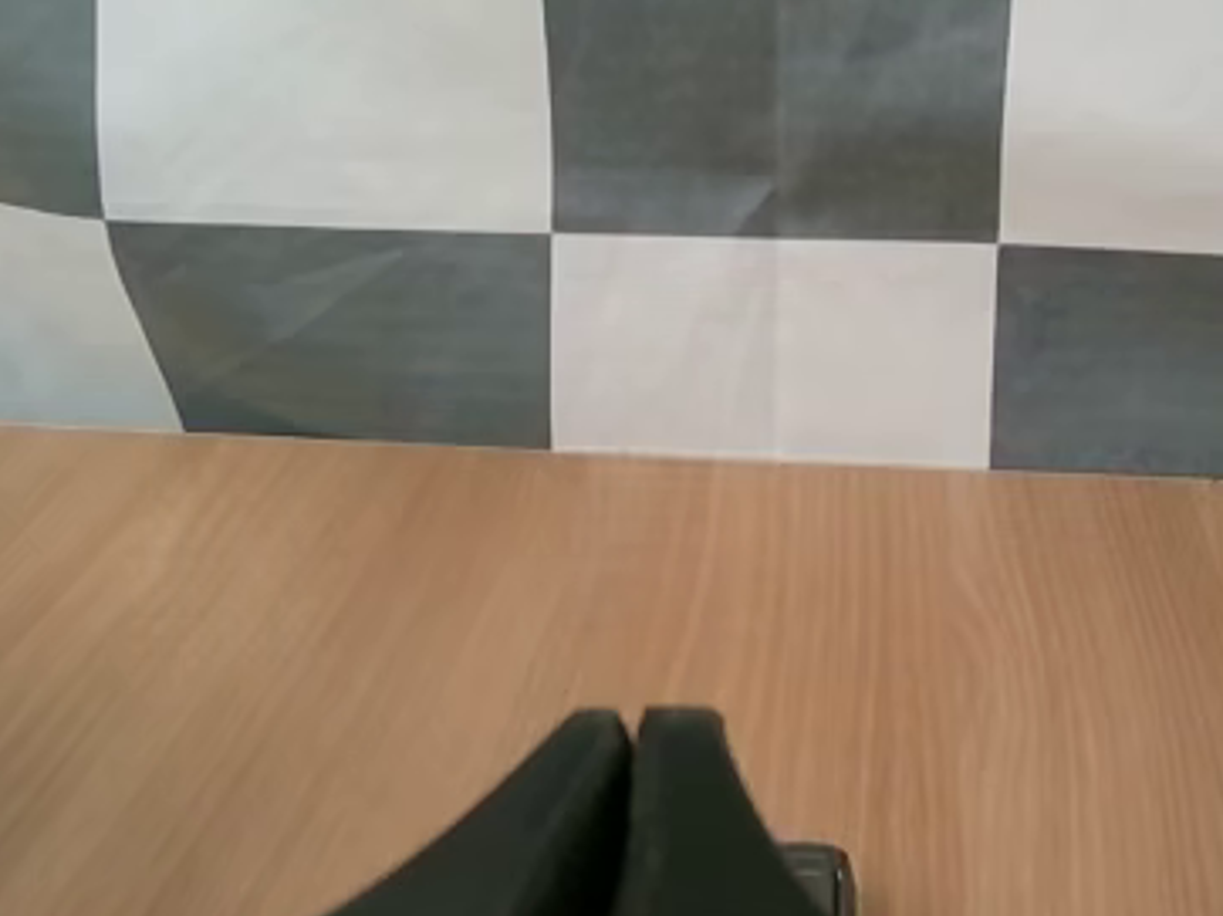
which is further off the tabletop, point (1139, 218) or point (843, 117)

Point (843, 117).

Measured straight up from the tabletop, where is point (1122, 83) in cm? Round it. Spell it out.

Thirteen centimetres.

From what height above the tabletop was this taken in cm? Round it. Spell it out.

Twenty-four centimetres.

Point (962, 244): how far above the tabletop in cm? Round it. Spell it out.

Eight centimetres.

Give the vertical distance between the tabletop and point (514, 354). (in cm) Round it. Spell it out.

Three centimetres.

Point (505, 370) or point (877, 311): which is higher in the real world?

Point (877, 311).

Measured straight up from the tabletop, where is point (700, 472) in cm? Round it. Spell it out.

Zero centimetres.

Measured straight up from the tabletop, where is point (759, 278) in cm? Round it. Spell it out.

Six centimetres.

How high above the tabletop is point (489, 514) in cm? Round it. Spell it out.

Zero centimetres.

